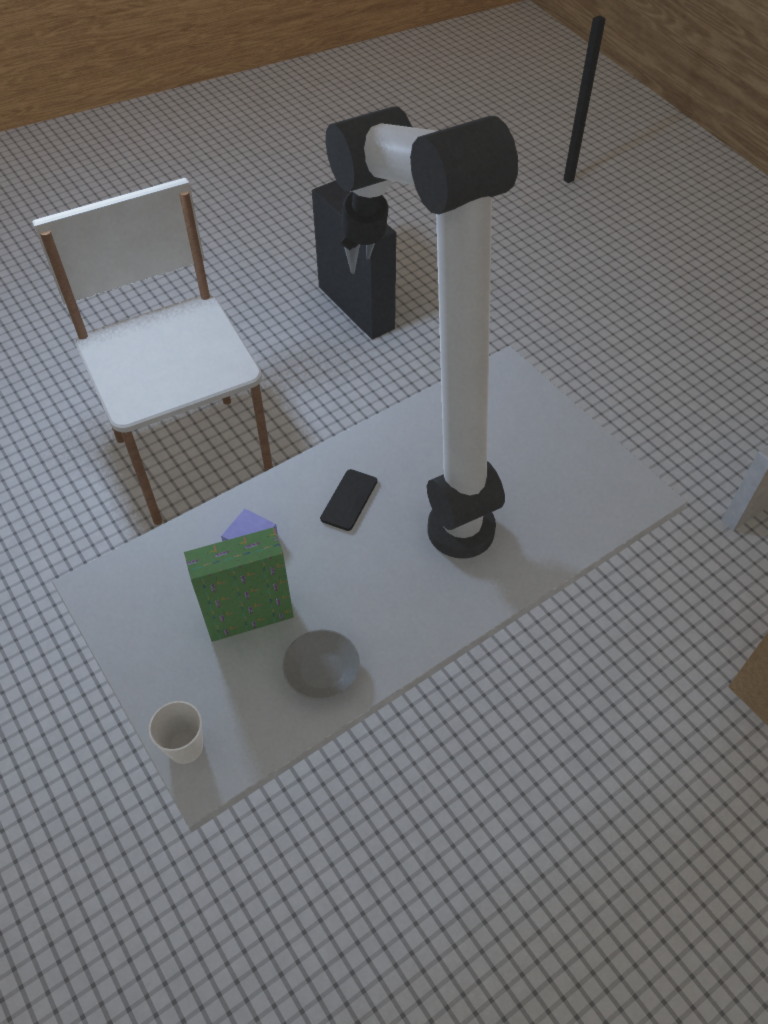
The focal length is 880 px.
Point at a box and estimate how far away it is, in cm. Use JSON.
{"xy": [240, 583], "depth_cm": 154.1}
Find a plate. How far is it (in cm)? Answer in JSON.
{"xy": [321, 664], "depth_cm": 163.0}
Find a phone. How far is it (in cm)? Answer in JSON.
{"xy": [348, 500], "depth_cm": 185.2}
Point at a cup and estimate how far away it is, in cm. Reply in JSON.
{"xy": [177, 731], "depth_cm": 154.5}
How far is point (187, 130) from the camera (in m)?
4.067
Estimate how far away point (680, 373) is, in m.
3.124
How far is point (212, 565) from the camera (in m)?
1.499
